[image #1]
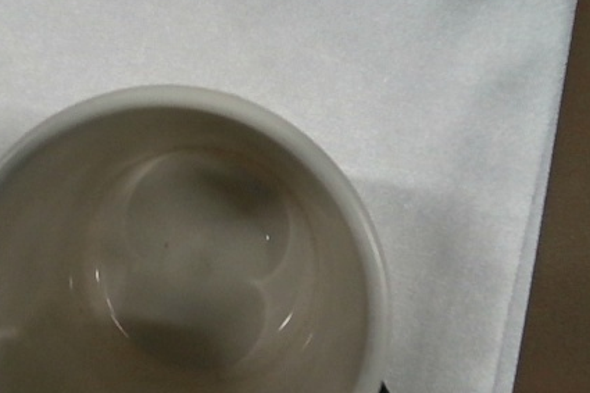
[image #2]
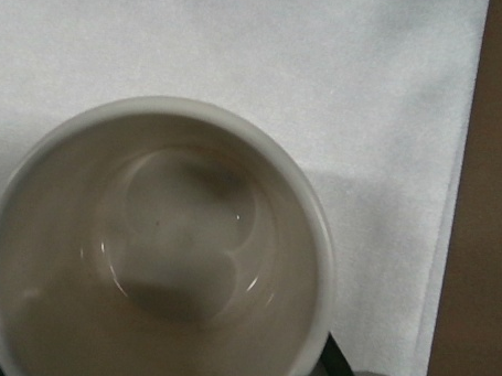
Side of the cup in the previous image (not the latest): left.
